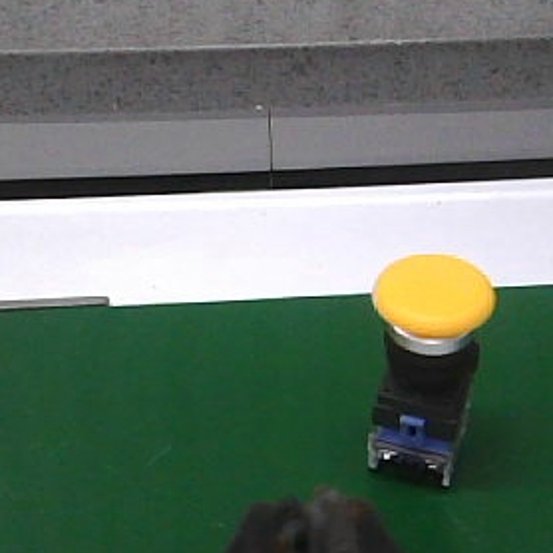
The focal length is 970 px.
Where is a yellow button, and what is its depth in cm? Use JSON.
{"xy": [432, 295], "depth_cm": 29.8}
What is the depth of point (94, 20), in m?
0.572
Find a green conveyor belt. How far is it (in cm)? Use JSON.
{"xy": [80, 454], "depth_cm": 35.5}
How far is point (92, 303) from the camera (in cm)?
41.9
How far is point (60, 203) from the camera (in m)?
0.601
